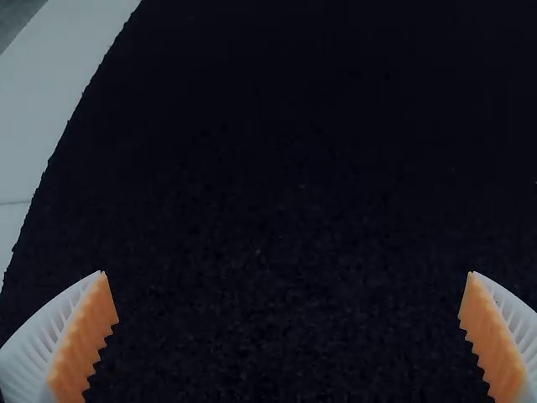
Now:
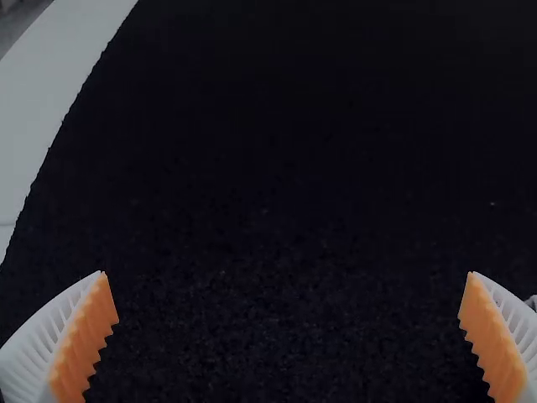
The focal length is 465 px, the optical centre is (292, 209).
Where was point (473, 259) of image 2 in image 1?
[522, 240]
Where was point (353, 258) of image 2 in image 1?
[398, 236]
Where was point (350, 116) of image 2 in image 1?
[390, 88]
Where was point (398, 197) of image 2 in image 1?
[443, 173]
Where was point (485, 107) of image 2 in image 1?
[526, 83]
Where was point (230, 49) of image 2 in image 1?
[262, 22]
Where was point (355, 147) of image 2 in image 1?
[397, 120]
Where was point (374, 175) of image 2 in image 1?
[418, 149]
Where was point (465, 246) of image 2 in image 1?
[513, 225]
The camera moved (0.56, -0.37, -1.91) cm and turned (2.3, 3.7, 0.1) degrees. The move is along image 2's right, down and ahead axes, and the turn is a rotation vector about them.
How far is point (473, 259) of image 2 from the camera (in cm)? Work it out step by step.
Same point in image 1: (522, 240)
Lens distortion: too large to triangulate
Depth by eye ≈ 24.8 cm
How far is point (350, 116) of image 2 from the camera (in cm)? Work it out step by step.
Same point in image 1: (390, 88)
Lens distortion: too large to triangulate
Depth by eye ≈ 33.6 cm
